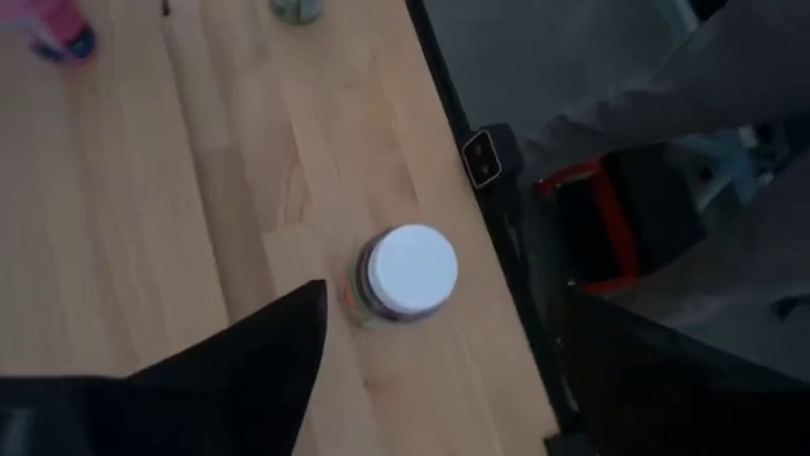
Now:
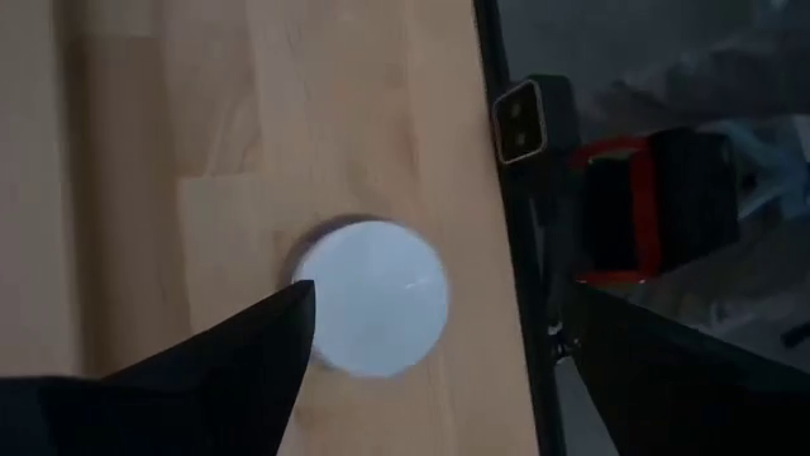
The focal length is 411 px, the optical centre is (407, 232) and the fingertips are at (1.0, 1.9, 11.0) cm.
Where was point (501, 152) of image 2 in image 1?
[474, 179]
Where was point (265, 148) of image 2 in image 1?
[313, 201]
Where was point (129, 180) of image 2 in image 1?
[232, 242]
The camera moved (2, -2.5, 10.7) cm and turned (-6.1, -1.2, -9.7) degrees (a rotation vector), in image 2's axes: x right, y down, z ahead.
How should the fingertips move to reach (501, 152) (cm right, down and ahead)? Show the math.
Match in image 1: (474, 179)
Lens distortion: small
Without the rotation = (474, 179) rotated by (6.1, 1.2, 9.7) degrees = (496, 147)
Shift in x = 496 − 501 = -5 px, too small to triangulate
Depth ≈ 27.0 cm
Right of the camera = (x − centre x) × depth ÷ focal length = (501 − 407) × 27.0 ÷ 411 = 6.2 cm
Down from the camera = (y − centre y) × depth ÷ focal length = (152 − 232) × 27.0 ÷ 411 = -5.3 cm
Offset = (right, down, depth) − fingertips = (6.2, -5.3, 27.0) − (1.0, 1.9, 11.0) = (5.2, -7.2, 16.0) cm
Between the fingers? no
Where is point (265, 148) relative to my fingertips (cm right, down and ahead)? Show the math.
Match in image 1: (313, 201)
Lens distortion: small
Without the rotation = (313, 201) rotated by (6.1, 1.2, 9.7) degrees = (331, 142)
Shift in x = 331 − 265 = 66 px
Pixels from centre = 331 − 407 = -76 px
Depth = (focal length × move right − pixels from centre × move ahead) ÷ shift = (411 × 2 − (-76) × 10.7) ÷ 66 = (822 − (-813.2)) ÷ 66 = 1635.2 ÷ 66 = 24.8 cm
Right of the camera = (x − centre x) × depth ÷ focal length = (265 − 407) × 24.8 ÷ 411 = -8.6 cm
Down from the camera = (y − centre y) × depth ÷ focal length = (148 − 232) × 24.8 ÷ 411 = -5.1 cm
Offset = (right, down, depth) − fingertips = (-8.6, -5.1, 24.8) − (1.0, 1.9, 11.0) = (-9.6, -7.0, 13.8) cm
Between the fingers? no
